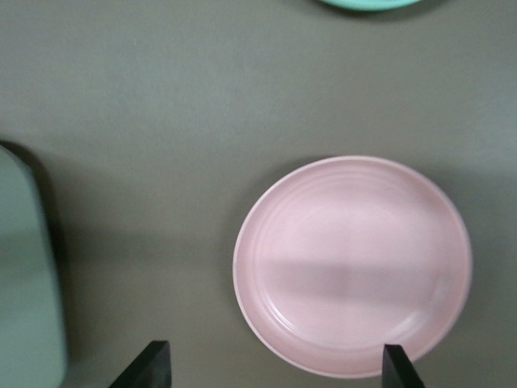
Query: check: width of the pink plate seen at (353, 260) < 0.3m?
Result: Yep.
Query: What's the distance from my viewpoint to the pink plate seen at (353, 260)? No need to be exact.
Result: About 32cm.
